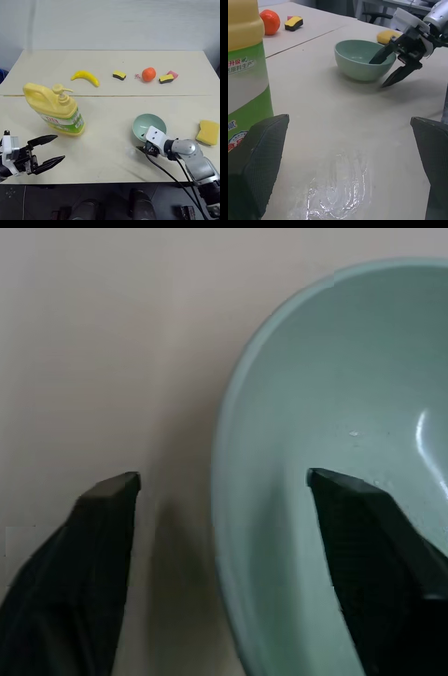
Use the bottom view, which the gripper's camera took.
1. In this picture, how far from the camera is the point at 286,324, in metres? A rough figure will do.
about 0.08 meters
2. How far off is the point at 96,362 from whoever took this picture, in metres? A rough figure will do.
about 0.13 meters
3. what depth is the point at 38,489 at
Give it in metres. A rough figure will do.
about 0.11 meters
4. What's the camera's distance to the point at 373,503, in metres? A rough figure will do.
about 0.07 meters
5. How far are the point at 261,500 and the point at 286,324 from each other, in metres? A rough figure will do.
about 0.05 meters
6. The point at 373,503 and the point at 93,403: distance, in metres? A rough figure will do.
about 0.09 meters
